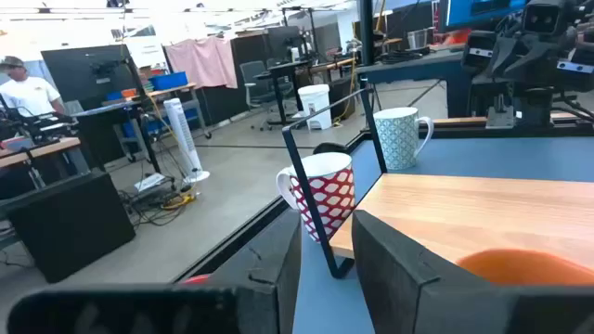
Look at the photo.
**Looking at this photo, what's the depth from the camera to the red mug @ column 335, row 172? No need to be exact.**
0.36 m.

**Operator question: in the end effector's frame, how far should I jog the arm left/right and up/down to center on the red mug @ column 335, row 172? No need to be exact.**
Move 0.03 m right and 0.07 m down.

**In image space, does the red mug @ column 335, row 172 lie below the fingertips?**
No.

